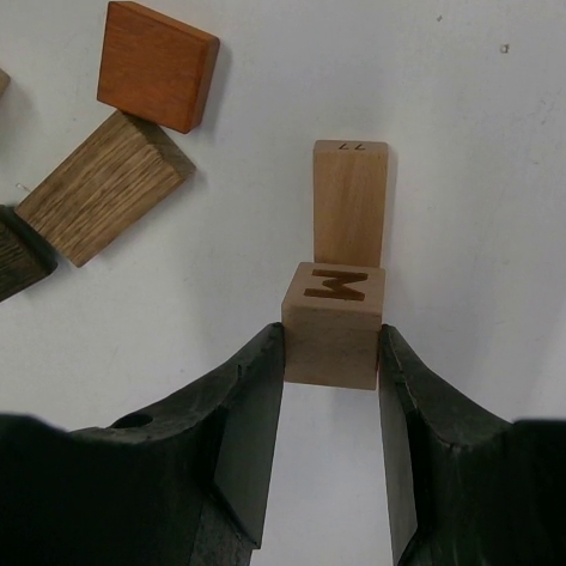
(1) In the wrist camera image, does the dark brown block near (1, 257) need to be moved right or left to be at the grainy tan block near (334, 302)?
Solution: Right.
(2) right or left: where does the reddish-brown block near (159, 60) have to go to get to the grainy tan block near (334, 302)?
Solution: Right.
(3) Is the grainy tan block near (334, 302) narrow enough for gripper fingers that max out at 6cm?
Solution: Yep.
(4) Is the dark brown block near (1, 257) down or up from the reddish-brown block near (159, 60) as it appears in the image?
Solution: Down.
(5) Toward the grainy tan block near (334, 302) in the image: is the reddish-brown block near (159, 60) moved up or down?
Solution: Down.
